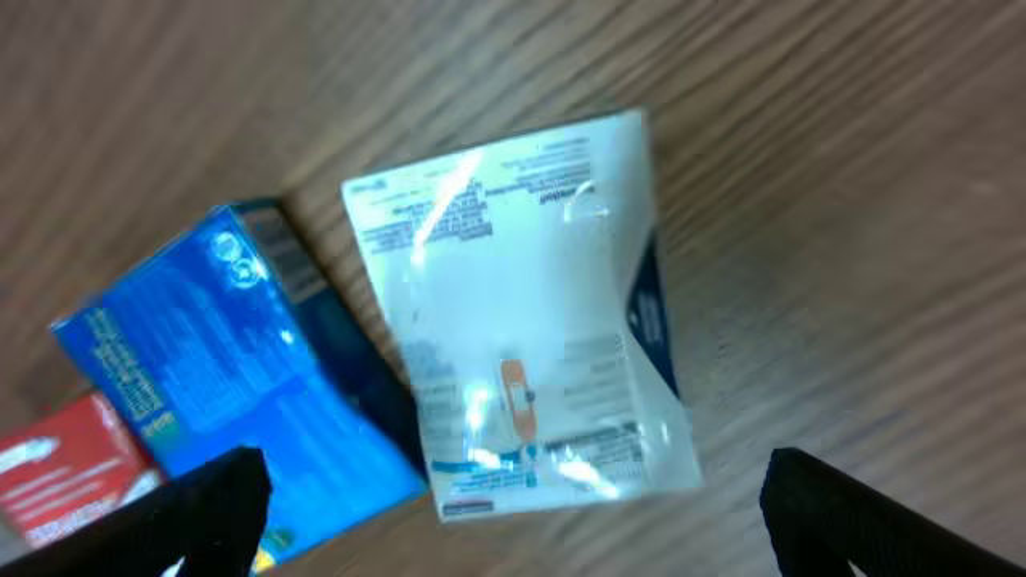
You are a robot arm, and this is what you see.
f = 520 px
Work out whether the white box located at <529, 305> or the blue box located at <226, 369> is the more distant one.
blue box
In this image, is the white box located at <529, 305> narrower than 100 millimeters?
Yes
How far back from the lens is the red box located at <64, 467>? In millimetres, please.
189
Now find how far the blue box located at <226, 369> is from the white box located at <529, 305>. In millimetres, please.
103
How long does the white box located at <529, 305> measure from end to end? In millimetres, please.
107
